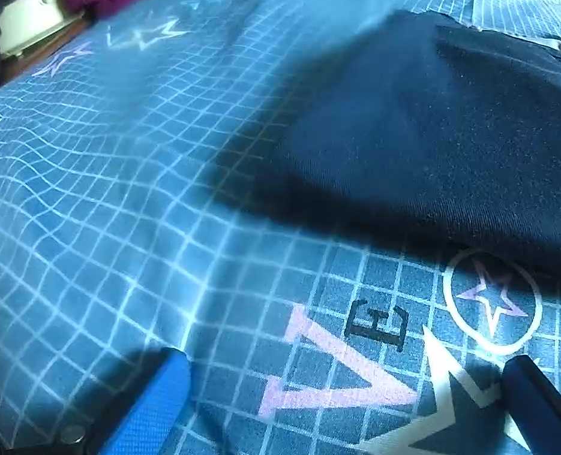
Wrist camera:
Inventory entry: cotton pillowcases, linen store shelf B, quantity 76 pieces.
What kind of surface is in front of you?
A patterned blue bedsheet
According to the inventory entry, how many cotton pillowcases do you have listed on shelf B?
The entry lists 76 pieces.
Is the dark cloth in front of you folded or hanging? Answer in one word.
Folded
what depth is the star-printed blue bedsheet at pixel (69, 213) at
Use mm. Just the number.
159
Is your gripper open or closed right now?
It is open.
